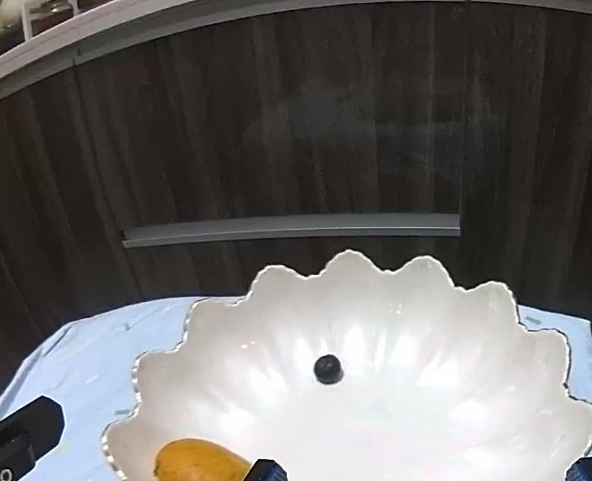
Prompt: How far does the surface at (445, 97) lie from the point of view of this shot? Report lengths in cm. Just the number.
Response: 56.8

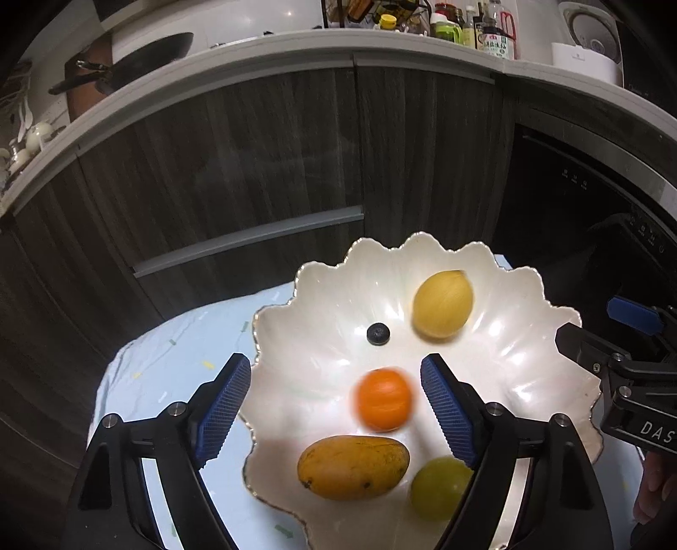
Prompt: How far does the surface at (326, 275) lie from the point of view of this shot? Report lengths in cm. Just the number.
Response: 23.5

